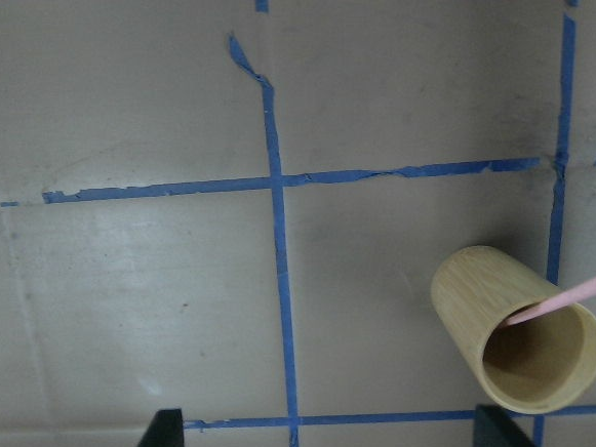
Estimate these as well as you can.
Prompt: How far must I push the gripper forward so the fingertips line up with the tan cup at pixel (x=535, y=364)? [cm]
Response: 18.6 centimetres.

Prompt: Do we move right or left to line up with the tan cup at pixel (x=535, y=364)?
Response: Right.

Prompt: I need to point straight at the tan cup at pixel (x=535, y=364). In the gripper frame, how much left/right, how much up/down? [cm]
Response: Right by 16.9 centimetres and down by 4.7 centimetres.

